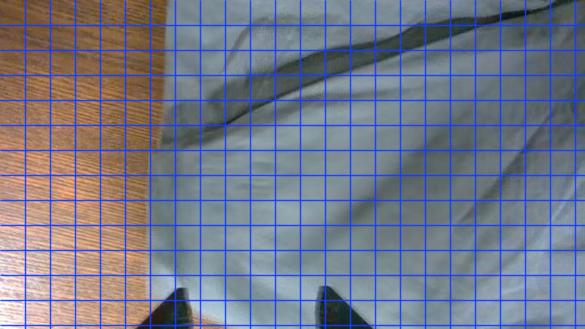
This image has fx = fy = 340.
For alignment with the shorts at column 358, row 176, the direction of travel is right.
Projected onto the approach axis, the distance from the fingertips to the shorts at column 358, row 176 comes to 128 mm.
